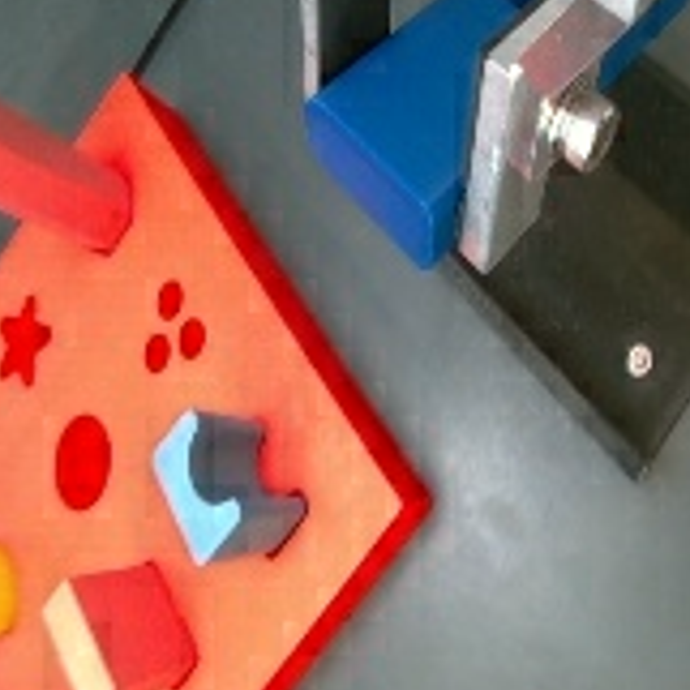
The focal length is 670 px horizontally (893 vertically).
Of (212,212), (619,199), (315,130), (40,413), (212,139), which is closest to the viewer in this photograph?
(315,130)

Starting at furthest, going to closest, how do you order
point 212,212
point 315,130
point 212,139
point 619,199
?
point 212,139, point 212,212, point 619,199, point 315,130

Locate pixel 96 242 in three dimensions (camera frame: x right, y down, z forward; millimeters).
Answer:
(-123, -39, 335)

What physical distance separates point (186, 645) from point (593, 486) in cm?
18.4

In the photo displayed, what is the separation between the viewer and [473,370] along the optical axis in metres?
0.32

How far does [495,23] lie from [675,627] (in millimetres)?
210

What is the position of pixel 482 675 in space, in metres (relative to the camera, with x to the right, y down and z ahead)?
(0.061, 0.109, 0.301)

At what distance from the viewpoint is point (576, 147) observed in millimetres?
108

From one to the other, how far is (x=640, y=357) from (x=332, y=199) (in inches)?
6.48

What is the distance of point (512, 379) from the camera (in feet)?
1.01

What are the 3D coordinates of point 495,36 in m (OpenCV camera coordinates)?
(0.025, -0.039, 0.109)

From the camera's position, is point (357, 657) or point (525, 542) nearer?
point (525, 542)

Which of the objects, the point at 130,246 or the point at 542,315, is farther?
the point at 130,246

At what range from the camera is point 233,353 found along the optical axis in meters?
0.31

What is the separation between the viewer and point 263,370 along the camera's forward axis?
0.30 meters

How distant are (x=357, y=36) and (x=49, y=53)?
0.31m

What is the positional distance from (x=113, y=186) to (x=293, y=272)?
96 millimetres

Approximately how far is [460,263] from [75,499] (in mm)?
213

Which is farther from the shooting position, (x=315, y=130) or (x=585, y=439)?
(x=585, y=439)

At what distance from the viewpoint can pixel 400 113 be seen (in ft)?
0.47

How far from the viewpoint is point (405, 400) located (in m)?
0.33

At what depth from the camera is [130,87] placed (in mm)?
352

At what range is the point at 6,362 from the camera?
365mm
